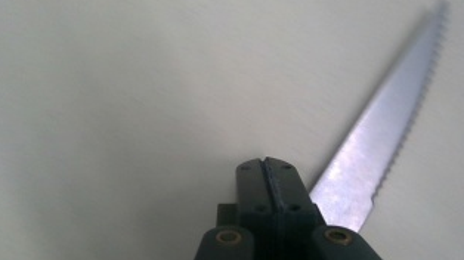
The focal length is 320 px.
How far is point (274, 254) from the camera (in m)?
0.078
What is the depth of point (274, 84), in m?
0.115
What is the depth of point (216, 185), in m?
0.114
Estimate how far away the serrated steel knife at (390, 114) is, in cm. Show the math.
Physical span ≈ 1.7 cm
Endpoints: (368, 102), (411, 126)
Apparent span = √((411 - 368)² + (126 - 102)²) = 49 px
Depth = focal length × physical span / apparent span = 320 × 1.7 / 49 = 11.1 cm
